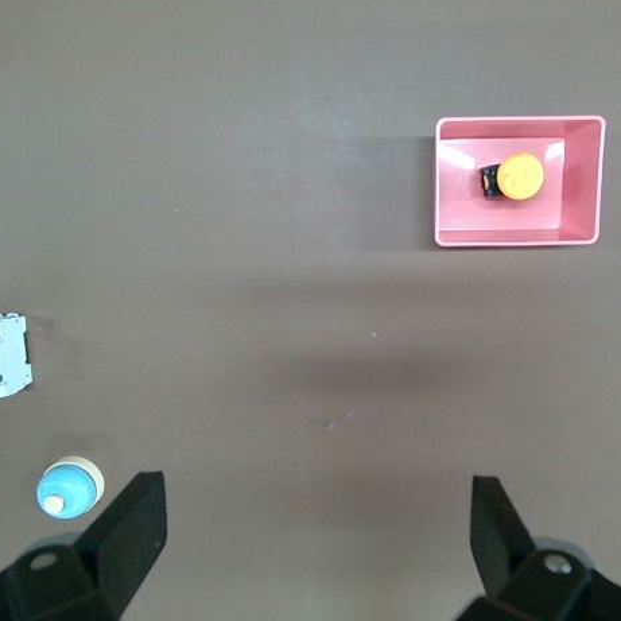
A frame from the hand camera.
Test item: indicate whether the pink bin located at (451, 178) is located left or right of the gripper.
Right
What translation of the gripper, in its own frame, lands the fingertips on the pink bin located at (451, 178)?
Right by 10.7 cm, up by 13.8 cm and forward by 36.8 cm
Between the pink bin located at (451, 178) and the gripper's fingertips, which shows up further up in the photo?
The pink bin located at (451, 178)
